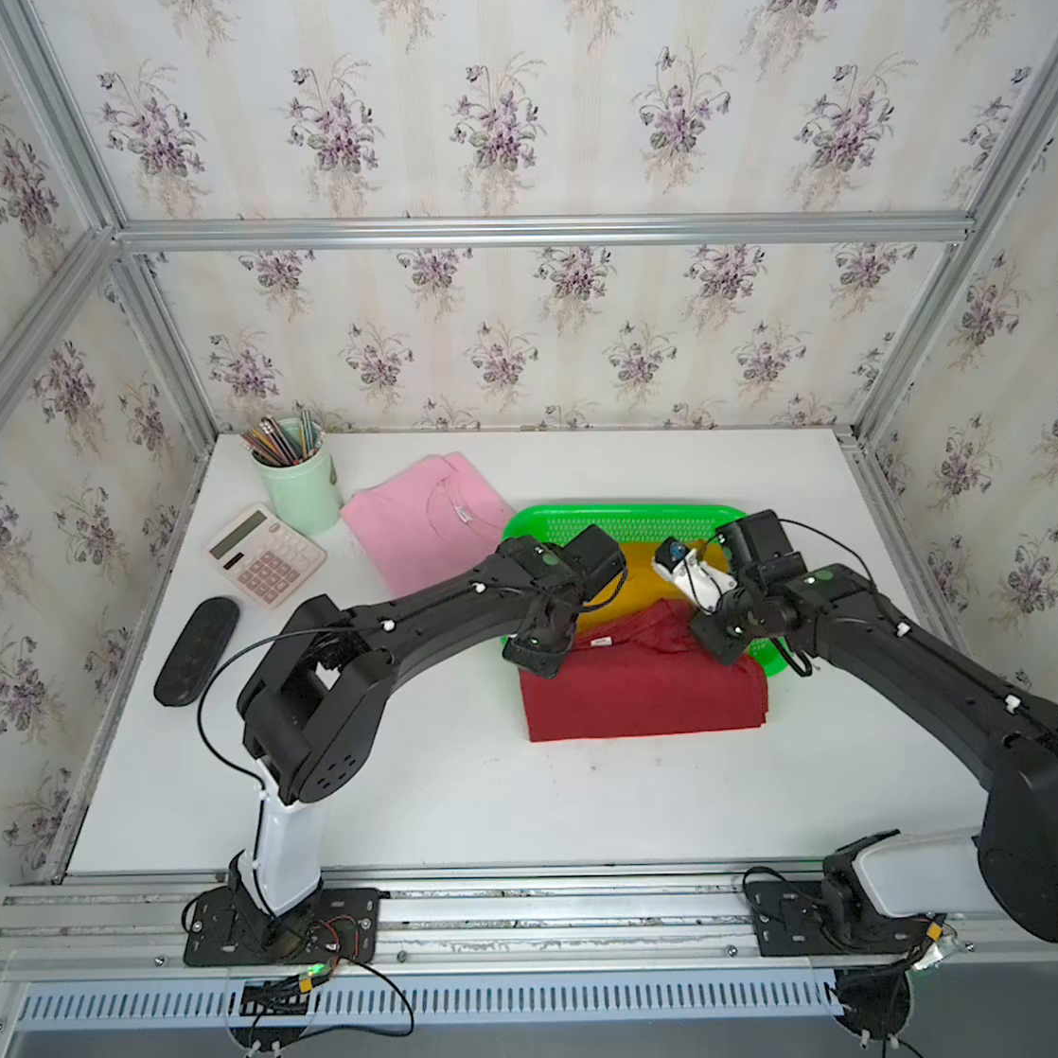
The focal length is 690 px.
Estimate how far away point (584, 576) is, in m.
0.70
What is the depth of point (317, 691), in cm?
53.0
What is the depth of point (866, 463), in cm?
124.6
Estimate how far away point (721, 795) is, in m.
0.84
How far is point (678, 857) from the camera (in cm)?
79.6
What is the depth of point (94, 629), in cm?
95.0
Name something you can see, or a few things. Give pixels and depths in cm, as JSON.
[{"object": "mint green pen cup", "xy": [305, 496], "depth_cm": 104.6}, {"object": "coloured pencils bunch", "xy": [271, 444], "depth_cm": 102.5}]
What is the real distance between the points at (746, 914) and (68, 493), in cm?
97.1
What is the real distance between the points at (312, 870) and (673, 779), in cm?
43.3
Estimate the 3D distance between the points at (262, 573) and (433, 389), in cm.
42.3
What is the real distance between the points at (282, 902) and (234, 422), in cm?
86.0
